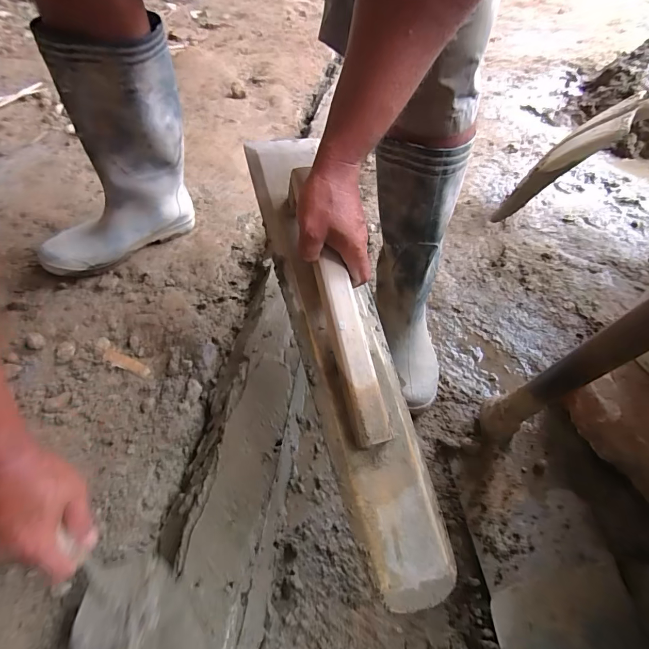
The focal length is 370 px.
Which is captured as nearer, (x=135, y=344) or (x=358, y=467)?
(x=358, y=467)

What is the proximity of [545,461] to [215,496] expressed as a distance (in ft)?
1.50

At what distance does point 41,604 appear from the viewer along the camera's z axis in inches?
15.74

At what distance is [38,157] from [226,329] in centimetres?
68.8

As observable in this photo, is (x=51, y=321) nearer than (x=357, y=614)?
No

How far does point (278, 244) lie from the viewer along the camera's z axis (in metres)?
0.47

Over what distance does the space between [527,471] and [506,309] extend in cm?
31.7

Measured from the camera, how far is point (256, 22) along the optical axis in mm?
1582

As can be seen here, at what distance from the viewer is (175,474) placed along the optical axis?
519 mm

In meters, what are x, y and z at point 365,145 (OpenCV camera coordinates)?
(0.038, -0.167, 0.346)

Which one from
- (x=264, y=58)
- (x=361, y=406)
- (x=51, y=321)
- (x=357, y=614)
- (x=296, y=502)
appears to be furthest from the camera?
(x=264, y=58)

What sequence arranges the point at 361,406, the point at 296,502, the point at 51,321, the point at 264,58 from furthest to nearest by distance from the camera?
1. the point at 264,58
2. the point at 51,321
3. the point at 296,502
4. the point at 361,406

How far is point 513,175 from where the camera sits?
100.1 centimetres

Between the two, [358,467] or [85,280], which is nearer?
[358,467]

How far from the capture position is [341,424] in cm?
38.5

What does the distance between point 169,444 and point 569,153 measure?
0.85 metres

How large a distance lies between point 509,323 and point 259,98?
1.03 metres

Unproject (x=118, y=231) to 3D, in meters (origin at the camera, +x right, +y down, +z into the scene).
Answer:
(-0.357, -0.161, 0.642)

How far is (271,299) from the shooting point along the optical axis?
655 millimetres

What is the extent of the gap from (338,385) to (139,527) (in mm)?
318

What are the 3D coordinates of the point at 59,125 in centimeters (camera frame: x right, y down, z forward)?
(-72.1, -54.2, 101.0)

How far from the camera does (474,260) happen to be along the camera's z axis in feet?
2.64

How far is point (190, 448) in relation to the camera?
0.55 meters
